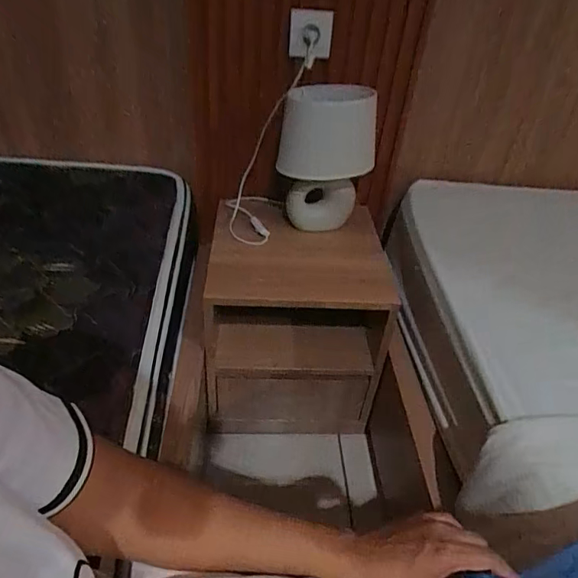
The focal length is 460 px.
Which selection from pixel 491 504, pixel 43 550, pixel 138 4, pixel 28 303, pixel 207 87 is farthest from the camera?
pixel 207 87

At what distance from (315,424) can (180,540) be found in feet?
2.579

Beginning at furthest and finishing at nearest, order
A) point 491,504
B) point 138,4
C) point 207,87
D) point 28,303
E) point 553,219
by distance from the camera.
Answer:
point 553,219, point 207,87, point 138,4, point 28,303, point 491,504

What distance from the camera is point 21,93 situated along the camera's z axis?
3.969ft

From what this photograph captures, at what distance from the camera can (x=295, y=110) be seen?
882 mm

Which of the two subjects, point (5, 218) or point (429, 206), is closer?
point (5, 218)

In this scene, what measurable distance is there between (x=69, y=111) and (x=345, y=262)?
865 millimetres

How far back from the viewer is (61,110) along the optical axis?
1252 mm

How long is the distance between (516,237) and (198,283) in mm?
859

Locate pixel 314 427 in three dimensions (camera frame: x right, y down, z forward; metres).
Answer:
(0.064, 0.344, 1.141)

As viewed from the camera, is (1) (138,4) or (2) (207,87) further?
(2) (207,87)

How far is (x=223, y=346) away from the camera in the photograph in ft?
3.573

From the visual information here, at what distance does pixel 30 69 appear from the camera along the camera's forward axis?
1.169m

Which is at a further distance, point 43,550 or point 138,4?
point 138,4

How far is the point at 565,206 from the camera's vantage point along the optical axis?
1156 millimetres

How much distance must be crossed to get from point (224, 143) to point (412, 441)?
0.854 m

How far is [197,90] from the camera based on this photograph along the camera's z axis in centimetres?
109.7

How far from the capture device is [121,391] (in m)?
0.713

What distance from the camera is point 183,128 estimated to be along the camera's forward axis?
1.196 metres

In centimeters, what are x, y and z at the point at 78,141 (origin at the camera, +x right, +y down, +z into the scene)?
(-59.1, -41.5, 129.2)

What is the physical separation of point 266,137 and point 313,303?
40.5 cm

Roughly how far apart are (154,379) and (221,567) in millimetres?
393

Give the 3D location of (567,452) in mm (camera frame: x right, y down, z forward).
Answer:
(349, 205, 576)
